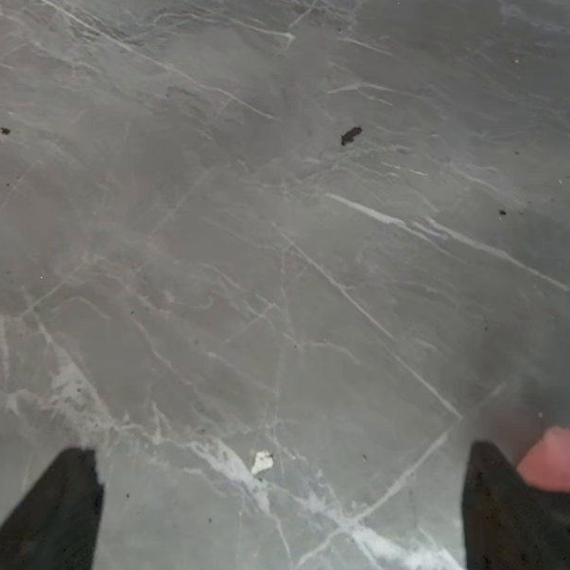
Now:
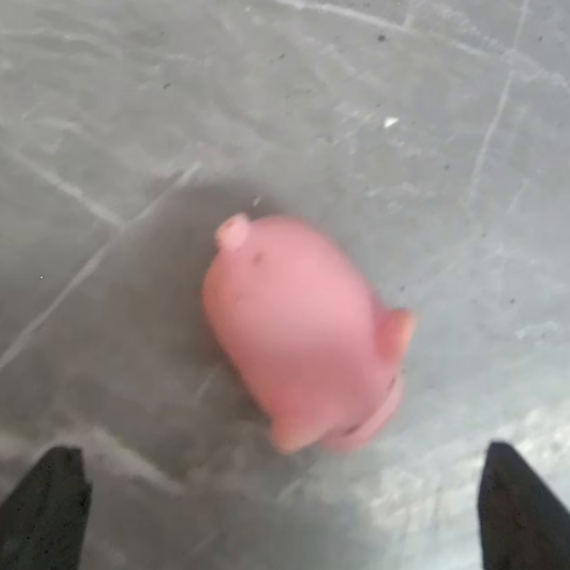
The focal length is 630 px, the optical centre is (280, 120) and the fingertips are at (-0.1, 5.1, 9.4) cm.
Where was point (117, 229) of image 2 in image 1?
[456, 418]
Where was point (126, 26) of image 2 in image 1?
[462, 287]
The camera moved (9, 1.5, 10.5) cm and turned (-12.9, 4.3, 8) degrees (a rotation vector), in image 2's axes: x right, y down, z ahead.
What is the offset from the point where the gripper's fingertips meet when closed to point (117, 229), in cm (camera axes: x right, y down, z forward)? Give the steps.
Same point in image 1: (456, 418)
Lens distortion: small
Corrected for the turn = (456, 418) rotated by (12.9, -4.3, -8) degrees = (422, 234)
Parallax in x = 422 − 117 = 305 px
Pixels from centre = 422 − 280 = 142 px
Depth = (focal length × move right − pixels from centre × move ahead) / parallax = (630 × 9 − 142 × 10.5) / 305 = (5670 − 1491) / 305 = 4179 / 305 = 13.7 cm
Right of the camera ≈ -3.5 cm
Down from the camera ≈ 2.2 cm
Offset = (right, down, depth) − fingertips = (-3.5, 2.2, 13.7) − (-0.1, 5.1, 9.4) = (-3.4, -2.9, 4.3) cm
Would closing now pinch that exact spot? no
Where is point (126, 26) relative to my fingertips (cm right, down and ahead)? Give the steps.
Same point in image 1: (462, 287)
Lens distortion: small
Corrected for the turn = (462, 287) rotated by (12.9, -4.3, -8) degrees = (418, 118)
Parallax in x = 418 − 126 = 292 px
Pixels from centre = 418 − 280 = 138 px
Depth = (focal length × move right − pixels from centre × move ahead) / parallax = (630 × 9 − 138 × 10.5) / 292 = (5670 − 1449) / 292 = 4221 / 292 = 14.5 cm
Right of the camera ≈ -3.5 cm
Down from the camera ≈ -2.0 cm
Offset = (right, down, depth) − fingertips = (-3.5, -2.0, 14.5) − (-0.1, 5.1, 9.4) = (-3.4, -7.1, 5.1) cm
Would closing now pinch that exact spot? no
